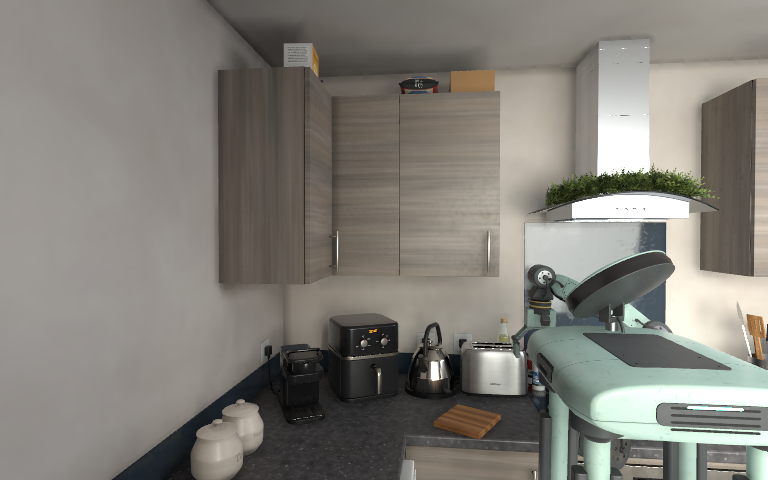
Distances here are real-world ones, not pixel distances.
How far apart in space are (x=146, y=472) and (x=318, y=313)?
106.8cm

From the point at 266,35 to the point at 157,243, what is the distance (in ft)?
3.07

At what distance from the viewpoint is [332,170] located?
1.77 metres

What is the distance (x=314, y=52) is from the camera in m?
1.57

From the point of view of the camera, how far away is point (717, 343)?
191.4 centimetres

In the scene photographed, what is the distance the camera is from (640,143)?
1684 millimetres

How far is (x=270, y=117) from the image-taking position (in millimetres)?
1462

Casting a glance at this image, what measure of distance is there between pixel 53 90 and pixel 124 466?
33.33 inches

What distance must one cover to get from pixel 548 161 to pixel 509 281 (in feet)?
1.87

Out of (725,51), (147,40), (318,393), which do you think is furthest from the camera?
(725,51)

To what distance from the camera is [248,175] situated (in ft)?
4.83

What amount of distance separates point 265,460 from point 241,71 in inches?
48.30

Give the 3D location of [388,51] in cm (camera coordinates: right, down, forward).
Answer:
(1.8, -77.2, 180.1)

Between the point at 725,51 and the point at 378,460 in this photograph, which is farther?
the point at 725,51

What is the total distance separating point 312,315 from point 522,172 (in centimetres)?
118.8

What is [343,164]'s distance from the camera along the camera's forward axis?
69.37 inches

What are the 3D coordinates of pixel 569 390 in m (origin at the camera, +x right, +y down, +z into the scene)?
(0.315, 0.256, 0.747)

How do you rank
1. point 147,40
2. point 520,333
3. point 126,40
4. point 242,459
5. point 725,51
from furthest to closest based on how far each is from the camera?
1. point 725,51
2. point 520,333
3. point 242,459
4. point 147,40
5. point 126,40

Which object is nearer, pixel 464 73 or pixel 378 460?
pixel 378 460

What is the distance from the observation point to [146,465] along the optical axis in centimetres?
111.1

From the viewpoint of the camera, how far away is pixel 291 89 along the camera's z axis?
145.3 centimetres

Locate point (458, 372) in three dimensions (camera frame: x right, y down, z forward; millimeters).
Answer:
(345, 614, 2036)

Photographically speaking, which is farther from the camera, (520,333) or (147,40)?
(520,333)
